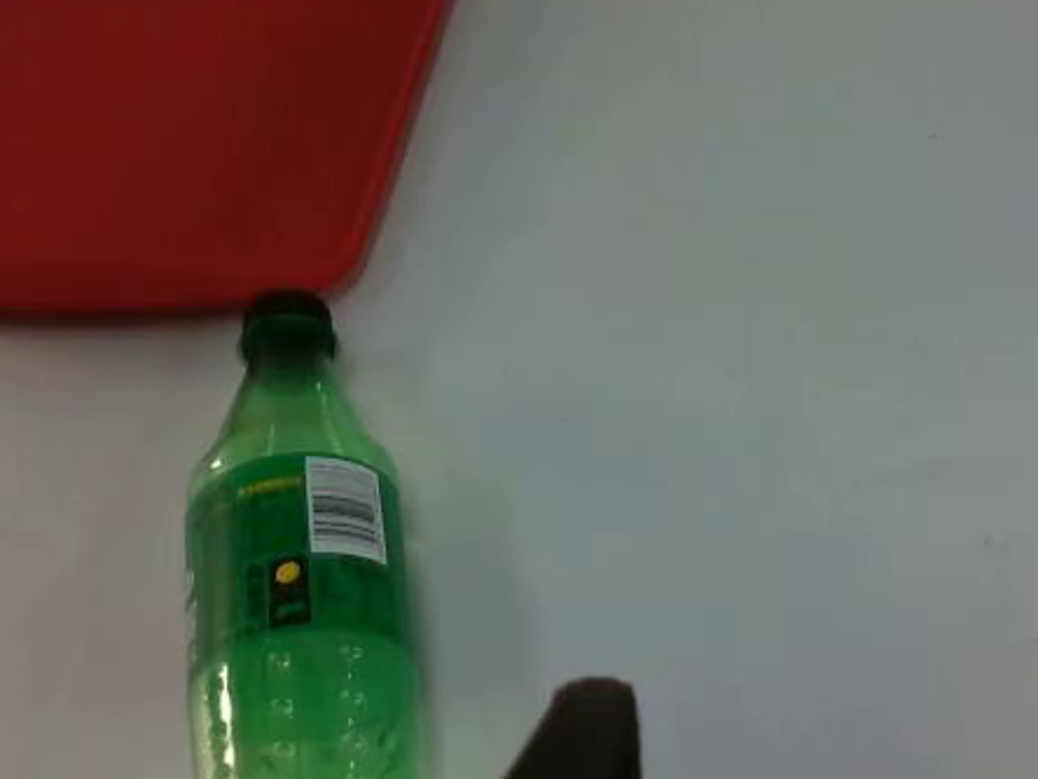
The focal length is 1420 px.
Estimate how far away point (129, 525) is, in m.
0.463
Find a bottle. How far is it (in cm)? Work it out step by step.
Pixel: (300, 630)
Opposite edges: (187, 602), (405, 597)
Apparent size = √((405 − 187)² + (602 − 597)²) = 218 px
Actual size ≈ 5.8 cm
Distance = focal length × actual size / apparent size = 1420 × 5.8 / 218 = 37.8 cm
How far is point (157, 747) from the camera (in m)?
0.414
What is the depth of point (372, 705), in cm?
37.5
